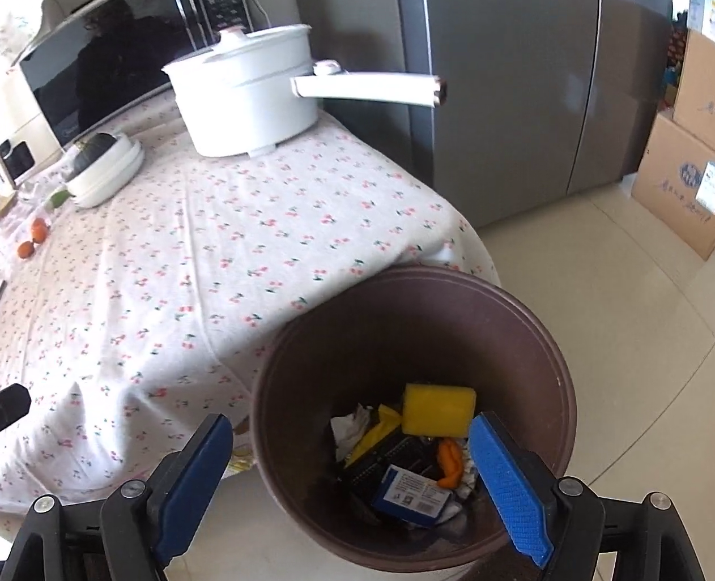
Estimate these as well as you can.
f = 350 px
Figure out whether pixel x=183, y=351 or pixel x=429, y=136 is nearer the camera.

Pixel x=183, y=351.

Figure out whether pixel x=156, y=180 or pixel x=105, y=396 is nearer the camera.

Pixel x=105, y=396.

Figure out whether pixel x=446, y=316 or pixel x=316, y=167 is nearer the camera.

Pixel x=446, y=316.

